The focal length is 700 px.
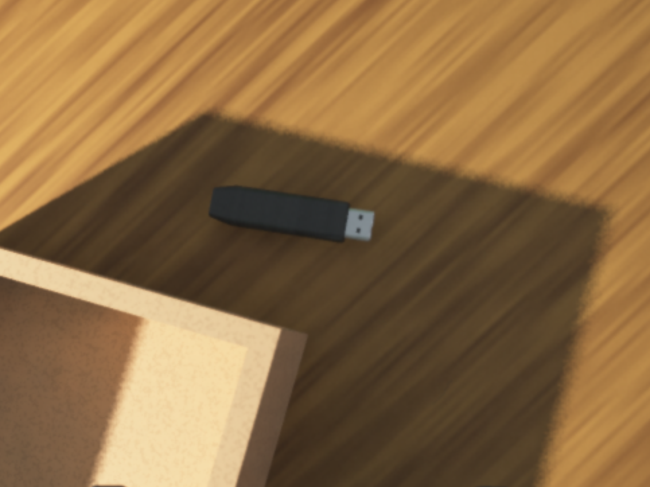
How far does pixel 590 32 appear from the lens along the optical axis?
18.9cm

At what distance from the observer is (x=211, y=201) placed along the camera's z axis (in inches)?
7.56

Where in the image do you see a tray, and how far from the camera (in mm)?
(85, 420), 190 mm

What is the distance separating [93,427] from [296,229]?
0.077 m

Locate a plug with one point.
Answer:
[290,214]

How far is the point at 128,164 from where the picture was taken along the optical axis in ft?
0.667

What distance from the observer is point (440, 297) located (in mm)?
184

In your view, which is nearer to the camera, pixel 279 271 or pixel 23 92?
pixel 279 271

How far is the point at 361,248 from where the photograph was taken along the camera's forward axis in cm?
18.9

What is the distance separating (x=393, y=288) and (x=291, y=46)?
0.247ft

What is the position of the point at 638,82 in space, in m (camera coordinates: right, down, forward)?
(0.084, -0.043, 0.185)

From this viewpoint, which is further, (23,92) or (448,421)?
(23,92)

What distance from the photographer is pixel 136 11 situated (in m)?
0.211

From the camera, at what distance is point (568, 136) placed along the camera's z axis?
0.185 meters

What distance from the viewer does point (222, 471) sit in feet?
0.493

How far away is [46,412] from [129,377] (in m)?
0.025

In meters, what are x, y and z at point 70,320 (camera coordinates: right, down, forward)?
(-0.070, 0.022, 0.195)

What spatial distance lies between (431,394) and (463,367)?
1.1 centimetres
